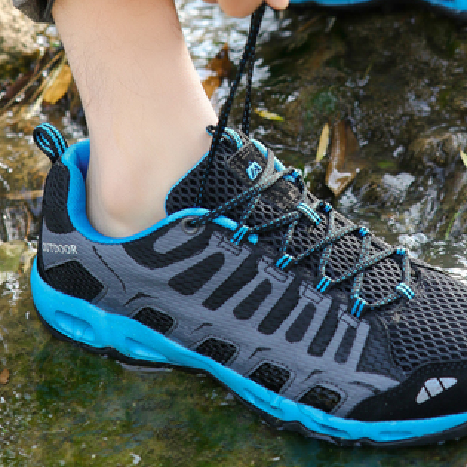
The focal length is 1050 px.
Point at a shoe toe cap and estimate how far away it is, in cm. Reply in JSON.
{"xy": [458, 358], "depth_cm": 51.5}
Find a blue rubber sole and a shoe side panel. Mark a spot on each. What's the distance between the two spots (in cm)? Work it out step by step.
Blue rubber sole: pixel (254, 395), depth ≈ 53.5 cm
Shoe side panel: pixel (229, 303), depth ≈ 54.0 cm
Difference in the image plane ≈ 4.8 cm
Depth difference = 54.0 - 53.5 = 0.5 cm
Straight-line distance = √(difference in the image plane² + depth difference²) = √(4.8² + 0.5²) = 4.8 cm
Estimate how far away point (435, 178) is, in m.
0.704
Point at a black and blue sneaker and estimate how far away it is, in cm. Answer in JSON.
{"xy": [280, 300], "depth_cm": 53.7}
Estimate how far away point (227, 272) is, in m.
0.540
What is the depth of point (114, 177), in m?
0.546
